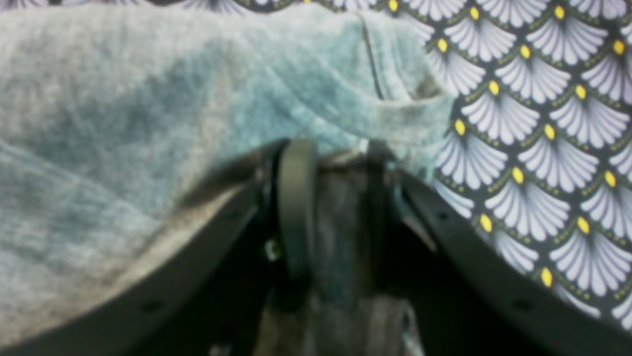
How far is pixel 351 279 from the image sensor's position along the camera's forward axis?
9.9cm

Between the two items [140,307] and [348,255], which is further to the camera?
[348,255]

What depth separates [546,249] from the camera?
4.78 inches

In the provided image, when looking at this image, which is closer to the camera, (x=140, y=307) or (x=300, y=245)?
(x=140, y=307)

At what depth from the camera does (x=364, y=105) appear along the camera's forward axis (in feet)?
0.365

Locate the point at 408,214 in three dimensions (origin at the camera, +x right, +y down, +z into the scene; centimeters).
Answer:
(2.4, 0.9, 8.6)

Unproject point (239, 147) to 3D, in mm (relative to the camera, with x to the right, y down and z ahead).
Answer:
(-24, -9, 108)

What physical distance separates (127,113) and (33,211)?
3.7 centimetres

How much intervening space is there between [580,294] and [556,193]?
1.54 inches

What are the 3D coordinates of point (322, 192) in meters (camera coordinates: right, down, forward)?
(0.002, 0.005, 0.106)

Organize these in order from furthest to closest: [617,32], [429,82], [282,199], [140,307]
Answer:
[617,32]
[429,82]
[282,199]
[140,307]

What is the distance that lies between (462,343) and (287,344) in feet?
0.166

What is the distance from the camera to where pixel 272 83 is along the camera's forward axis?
0.110 m

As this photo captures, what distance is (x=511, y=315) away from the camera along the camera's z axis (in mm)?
52

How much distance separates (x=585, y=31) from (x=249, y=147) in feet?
0.535

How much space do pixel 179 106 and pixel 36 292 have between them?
0.221 ft

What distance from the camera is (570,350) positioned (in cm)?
4.4

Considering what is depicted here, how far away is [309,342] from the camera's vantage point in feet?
0.308

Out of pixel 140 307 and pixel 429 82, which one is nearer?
pixel 140 307

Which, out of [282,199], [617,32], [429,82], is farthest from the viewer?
[617,32]

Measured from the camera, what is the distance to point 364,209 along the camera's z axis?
105 mm

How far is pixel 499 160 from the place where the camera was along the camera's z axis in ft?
0.432

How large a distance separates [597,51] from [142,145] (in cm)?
19.3
